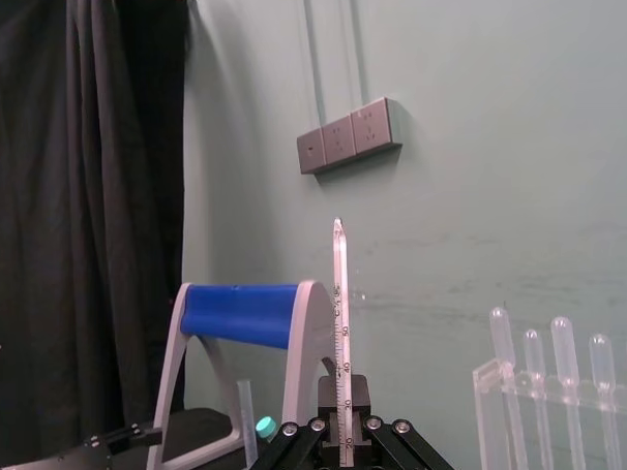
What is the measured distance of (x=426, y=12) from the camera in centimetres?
72.2

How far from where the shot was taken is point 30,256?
108.4 centimetres

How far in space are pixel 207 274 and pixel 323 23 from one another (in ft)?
2.815

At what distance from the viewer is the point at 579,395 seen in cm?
29.7

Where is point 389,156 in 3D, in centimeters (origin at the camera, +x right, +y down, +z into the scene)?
(14.9, -15.5, 80.1)

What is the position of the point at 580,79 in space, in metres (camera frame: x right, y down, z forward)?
(0.367, -0.215, 0.554)

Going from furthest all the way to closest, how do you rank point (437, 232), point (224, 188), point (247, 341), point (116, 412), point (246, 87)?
point (224, 188), point (246, 87), point (116, 412), point (437, 232), point (247, 341)

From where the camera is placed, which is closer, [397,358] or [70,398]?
[397,358]

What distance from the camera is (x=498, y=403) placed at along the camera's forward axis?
1.140 ft

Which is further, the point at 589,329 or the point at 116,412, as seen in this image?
the point at 116,412

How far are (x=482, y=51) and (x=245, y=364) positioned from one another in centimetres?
103.0

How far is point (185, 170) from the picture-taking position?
145.4 centimetres

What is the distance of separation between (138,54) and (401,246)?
3.354ft

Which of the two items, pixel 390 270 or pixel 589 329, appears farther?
pixel 390 270

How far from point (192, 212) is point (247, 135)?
1.364 feet

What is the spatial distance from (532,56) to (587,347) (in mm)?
430

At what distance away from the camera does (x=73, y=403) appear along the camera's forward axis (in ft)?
3.424

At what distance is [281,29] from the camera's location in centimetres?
102.2

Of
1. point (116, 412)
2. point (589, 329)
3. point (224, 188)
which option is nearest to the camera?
point (589, 329)

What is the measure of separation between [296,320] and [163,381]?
11.69 inches

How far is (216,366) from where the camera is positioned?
25.44 inches

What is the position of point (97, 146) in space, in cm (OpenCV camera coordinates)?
(-53.5, -22.1, 101.2)

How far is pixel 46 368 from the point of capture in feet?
3.465
